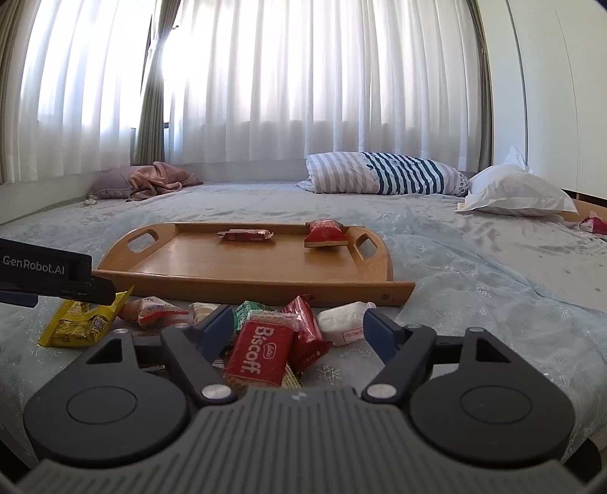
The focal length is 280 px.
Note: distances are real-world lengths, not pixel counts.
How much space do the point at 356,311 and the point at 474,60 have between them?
2.25m

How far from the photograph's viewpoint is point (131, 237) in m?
0.36

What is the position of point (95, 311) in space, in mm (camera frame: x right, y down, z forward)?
(-170, 58, 186)

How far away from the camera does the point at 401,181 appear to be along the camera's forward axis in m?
1.33

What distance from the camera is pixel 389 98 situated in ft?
5.33

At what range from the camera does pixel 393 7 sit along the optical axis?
1.41 metres

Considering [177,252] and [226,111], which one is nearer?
[177,252]

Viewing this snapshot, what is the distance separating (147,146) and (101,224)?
4.340 ft

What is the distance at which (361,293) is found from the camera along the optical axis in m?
0.26

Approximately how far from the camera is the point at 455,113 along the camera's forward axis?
160.4 centimetres

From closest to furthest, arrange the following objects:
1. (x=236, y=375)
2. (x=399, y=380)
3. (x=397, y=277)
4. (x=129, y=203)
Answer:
(x=399, y=380)
(x=236, y=375)
(x=397, y=277)
(x=129, y=203)

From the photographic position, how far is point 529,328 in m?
0.19

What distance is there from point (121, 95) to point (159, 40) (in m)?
0.53

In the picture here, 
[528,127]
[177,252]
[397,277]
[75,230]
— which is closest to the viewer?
[397,277]

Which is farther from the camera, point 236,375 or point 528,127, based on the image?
point 528,127

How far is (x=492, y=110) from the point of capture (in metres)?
1.45

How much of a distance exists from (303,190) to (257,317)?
1199 mm

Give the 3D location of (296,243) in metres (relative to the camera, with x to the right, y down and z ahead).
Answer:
(-0.005, 0.003, 0.445)

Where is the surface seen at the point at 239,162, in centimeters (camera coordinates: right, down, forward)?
(-39.4, -52.0, 177.6)

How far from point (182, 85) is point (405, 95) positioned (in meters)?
1.51

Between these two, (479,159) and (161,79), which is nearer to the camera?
(161,79)

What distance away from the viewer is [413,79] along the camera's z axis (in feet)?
5.19

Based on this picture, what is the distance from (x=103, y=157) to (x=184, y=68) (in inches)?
33.73
